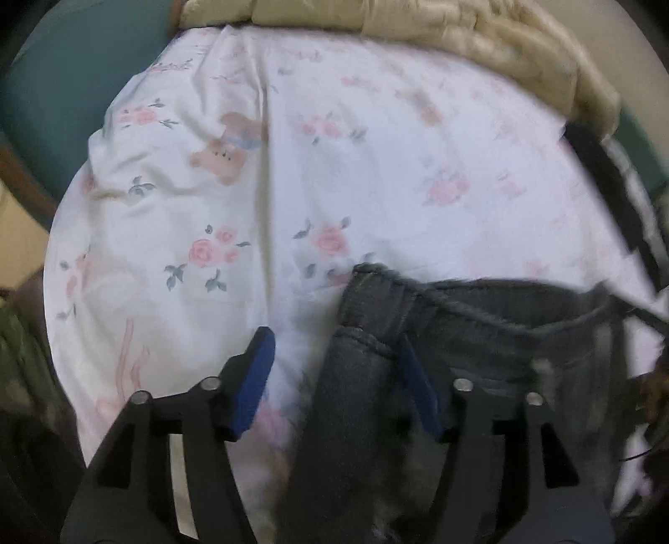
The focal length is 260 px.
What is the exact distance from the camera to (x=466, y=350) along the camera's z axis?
4.92 inches

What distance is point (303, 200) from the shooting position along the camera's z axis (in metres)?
0.15

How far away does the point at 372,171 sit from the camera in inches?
6.85

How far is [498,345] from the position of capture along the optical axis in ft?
0.41

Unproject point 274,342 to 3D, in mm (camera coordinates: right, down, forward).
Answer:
(-29, 34, 116)

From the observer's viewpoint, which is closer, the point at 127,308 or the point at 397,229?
the point at 127,308

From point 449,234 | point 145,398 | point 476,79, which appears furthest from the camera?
point 476,79

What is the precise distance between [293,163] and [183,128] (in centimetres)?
9.8

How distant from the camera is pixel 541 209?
0.662 feet

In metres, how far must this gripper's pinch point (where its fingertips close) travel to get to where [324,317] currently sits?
0.01

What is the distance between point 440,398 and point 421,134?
0.21 metres

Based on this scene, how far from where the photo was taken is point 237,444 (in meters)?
0.10

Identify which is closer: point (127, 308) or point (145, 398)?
point (145, 398)

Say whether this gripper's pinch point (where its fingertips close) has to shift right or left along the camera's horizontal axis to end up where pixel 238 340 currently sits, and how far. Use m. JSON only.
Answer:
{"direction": "left", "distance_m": 0.048}

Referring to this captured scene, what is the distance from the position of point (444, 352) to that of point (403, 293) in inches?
1.65

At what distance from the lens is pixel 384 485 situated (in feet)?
0.29

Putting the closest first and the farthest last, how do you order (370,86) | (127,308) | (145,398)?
1. (145,398)
2. (127,308)
3. (370,86)

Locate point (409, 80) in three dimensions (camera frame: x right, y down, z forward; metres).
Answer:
(0.091, -0.231, 0.244)

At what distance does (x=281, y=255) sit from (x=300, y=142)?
0.09m

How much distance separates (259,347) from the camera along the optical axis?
10.0 cm

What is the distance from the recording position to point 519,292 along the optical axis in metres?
0.14

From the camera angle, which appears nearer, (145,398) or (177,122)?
(145,398)

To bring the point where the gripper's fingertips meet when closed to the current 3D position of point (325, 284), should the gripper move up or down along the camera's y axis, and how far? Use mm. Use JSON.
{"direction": "up", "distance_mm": 27}

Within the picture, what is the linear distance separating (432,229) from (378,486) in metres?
0.16

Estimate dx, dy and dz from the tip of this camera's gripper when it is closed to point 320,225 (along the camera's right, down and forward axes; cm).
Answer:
(-0.8, -6.1, 2.1)

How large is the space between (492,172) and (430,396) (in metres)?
0.23

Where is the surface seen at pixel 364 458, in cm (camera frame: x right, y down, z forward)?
(1.3, 8.3, 9.0)
